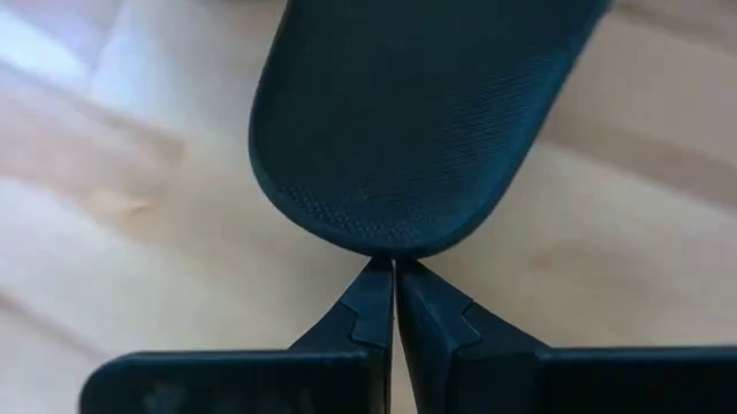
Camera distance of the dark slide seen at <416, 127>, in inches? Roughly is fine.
That's 4 inches.
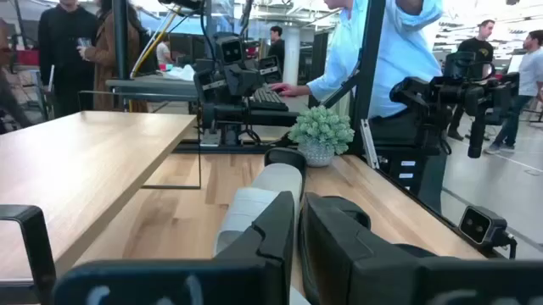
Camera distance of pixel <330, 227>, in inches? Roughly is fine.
That's 3 inches.
